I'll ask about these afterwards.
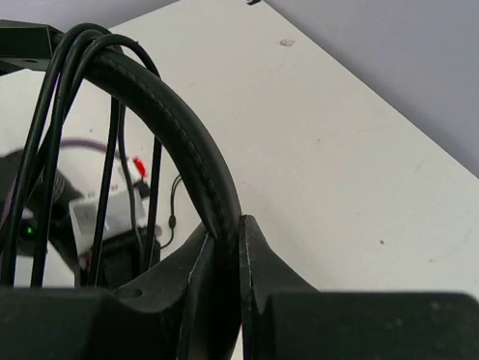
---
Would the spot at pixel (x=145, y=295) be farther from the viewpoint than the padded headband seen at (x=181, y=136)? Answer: no
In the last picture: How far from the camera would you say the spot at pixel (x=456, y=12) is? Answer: Looking through the camera, the spot at pixel (x=456, y=12) is about 535 mm away.
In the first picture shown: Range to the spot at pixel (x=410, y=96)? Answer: The z-distance from the camera to the spot at pixel (x=410, y=96) is 681 mm.
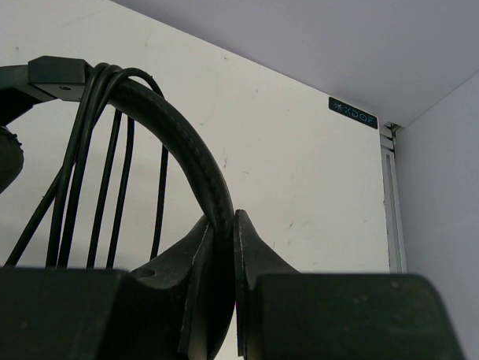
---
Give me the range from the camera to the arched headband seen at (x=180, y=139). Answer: From where the picture was taken, the arched headband seen at (x=180, y=139) is about 118 mm away.
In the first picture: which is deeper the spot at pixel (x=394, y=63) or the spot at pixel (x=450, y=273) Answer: Depth comparison of the spot at pixel (x=394, y=63) and the spot at pixel (x=450, y=273): the farther is the spot at pixel (x=394, y=63).
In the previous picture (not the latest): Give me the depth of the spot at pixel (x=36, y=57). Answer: Measured from the camera, the spot at pixel (x=36, y=57) is 126 mm away.
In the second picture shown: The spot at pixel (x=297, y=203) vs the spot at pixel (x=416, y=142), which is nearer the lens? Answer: Between the spot at pixel (x=297, y=203) and the spot at pixel (x=416, y=142), the one closer to the camera is the spot at pixel (x=297, y=203).
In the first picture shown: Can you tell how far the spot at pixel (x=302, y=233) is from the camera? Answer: The spot at pixel (x=302, y=233) has a depth from the camera of 577 mm.
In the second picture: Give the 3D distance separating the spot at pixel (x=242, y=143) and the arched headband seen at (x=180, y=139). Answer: As the crow flies, the spot at pixel (x=242, y=143) to the arched headband seen at (x=180, y=139) is 352 mm.
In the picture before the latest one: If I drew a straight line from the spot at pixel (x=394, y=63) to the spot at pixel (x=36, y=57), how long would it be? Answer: In the real scene, the spot at pixel (x=394, y=63) and the spot at pixel (x=36, y=57) are separated by 672 mm, point to point.
